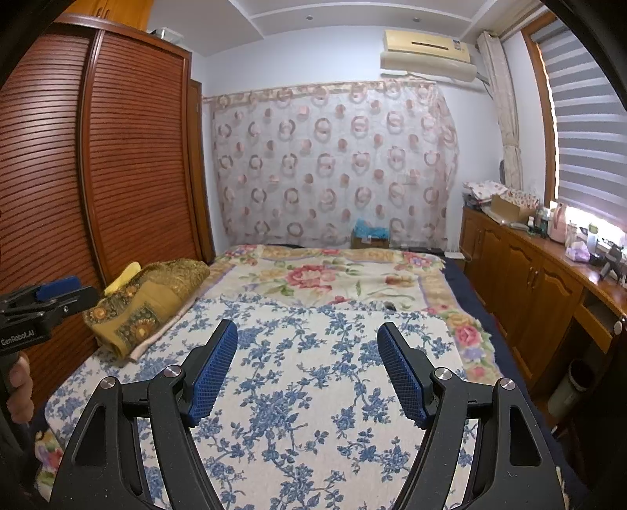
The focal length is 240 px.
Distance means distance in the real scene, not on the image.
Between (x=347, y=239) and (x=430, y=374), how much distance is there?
2.152 meters

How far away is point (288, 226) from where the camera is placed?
2.244 metres

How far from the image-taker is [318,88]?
1722mm

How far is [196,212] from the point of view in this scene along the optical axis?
54.04 inches

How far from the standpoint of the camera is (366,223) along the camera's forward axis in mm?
2105

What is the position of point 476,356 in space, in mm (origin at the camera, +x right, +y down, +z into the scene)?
(558, 317, 607)

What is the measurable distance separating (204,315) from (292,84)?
2.113m

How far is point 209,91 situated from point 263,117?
72.1cm

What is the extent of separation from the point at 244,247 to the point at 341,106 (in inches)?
56.54

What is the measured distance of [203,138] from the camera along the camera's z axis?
2.009 meters

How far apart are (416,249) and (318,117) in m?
1.433

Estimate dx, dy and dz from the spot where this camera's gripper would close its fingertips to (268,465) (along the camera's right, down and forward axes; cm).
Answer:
(-4.6, 19.8, 7.0)

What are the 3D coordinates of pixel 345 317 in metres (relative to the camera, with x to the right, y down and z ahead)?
(0.073, 0.112, 0.455)

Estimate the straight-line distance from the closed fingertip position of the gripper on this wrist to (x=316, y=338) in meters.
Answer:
0.295

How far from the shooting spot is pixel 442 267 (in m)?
1.258

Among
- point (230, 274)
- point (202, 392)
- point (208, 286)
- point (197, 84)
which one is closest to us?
point (202, 392)

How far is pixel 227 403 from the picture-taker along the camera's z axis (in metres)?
0.281

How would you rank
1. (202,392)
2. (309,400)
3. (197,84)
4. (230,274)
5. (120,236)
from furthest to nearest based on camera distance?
1. (197,84)
2. (230,274)
3. (120,236)
4. (309,400)
5. (202,392)

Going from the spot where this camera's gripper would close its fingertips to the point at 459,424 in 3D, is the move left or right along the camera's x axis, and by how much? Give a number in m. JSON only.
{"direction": "right", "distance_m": 0.044}

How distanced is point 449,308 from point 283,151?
5.936 feet

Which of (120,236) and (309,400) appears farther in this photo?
(120,236)

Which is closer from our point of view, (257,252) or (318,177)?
(257,252)

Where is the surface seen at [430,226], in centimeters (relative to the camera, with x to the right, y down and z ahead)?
(110.0, -29.5, 195.2)

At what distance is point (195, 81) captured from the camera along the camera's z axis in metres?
1.671

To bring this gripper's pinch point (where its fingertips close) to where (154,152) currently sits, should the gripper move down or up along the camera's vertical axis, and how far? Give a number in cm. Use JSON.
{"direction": "up", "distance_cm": 58.0}

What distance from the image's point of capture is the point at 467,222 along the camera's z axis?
5.944 feet

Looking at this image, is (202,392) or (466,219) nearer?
(202,392)
